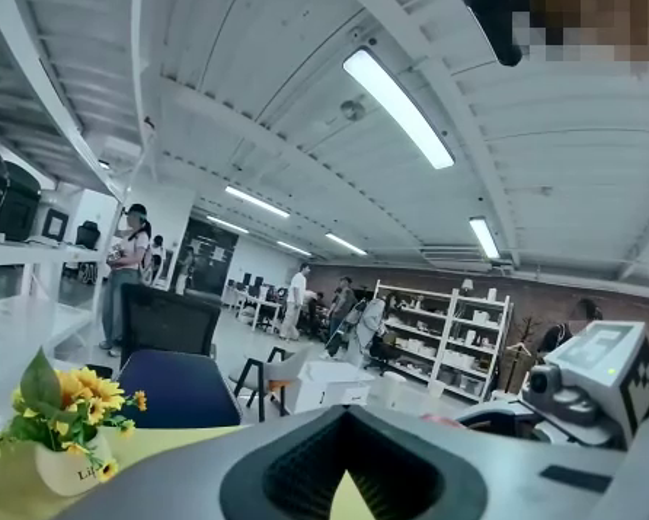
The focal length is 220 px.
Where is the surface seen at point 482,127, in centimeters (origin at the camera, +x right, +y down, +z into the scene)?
(134.0, -122.3, 156.8)

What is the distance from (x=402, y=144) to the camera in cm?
221.4

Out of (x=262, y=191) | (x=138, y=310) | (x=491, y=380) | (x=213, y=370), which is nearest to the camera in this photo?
(x=213, y=370)

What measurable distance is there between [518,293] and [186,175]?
22.857ft

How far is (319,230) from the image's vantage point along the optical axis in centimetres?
510.9

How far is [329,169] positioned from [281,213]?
4.509 ft

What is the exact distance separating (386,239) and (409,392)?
3.186 m

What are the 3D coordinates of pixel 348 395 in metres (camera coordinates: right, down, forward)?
(0.236, 1.376, 1.960)

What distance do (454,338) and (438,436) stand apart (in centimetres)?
446.5

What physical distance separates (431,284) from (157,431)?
496.5 centimetres

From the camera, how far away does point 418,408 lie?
2.431m

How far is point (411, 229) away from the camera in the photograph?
412.8cm

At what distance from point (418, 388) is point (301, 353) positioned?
2.988 meters

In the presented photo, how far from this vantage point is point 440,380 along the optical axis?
10.957 ft

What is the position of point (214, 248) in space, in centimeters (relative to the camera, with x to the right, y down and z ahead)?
(-265.1, -33.5, 511.1)

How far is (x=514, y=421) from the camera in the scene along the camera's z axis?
111mm

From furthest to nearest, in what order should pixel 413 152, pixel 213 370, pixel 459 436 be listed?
pixel 413 152 → pixel 213 370 → pixel 459 436

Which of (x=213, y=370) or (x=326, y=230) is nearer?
(x=213, y=370)

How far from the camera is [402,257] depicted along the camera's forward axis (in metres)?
4.969

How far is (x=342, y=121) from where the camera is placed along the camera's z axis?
7.128ft

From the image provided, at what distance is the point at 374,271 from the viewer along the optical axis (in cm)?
549.2

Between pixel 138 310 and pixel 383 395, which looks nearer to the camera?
pixel 138 310
